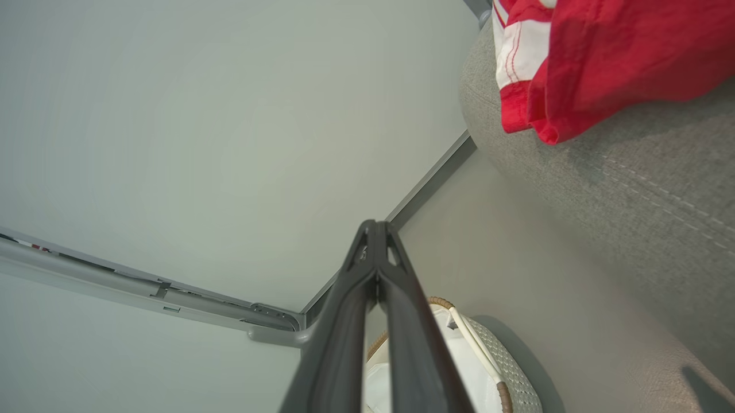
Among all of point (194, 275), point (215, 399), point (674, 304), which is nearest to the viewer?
point (674, 304)

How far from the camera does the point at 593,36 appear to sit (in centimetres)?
12.0

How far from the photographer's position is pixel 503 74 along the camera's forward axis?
7.88 inches

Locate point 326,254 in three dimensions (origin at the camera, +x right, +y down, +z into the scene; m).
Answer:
(-0.118, 0.142, 0.816)

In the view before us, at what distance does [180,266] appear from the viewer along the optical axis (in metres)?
0.738

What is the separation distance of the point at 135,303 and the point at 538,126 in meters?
0.840

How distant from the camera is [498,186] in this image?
24.52 inches

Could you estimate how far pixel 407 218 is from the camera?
836 millimetres

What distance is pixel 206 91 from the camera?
523 mm

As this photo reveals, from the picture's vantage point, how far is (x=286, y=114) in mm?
578

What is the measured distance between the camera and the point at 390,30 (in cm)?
52.7

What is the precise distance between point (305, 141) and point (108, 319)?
57.1 cm

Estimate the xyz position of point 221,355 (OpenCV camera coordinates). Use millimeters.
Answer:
(-353, 364, 673)

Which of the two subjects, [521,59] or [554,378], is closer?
[521,59]

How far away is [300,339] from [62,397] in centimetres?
49.3

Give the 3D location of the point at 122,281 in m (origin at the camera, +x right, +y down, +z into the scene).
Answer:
(-0.608, 0.187, 0.677)

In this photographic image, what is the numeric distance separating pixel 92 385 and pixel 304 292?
51.0 centimetres

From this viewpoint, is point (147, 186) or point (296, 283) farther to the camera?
point (296, 283)

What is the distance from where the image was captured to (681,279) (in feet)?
0.470

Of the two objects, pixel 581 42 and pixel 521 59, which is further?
pixel 521 59

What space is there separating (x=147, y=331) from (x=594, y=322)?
0.848 meters

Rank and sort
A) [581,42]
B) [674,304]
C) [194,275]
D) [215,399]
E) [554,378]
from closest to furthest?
[581,42]
[674,304]
[554,378]
[215,399]
[194,275]

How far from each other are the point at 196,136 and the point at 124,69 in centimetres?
15.6
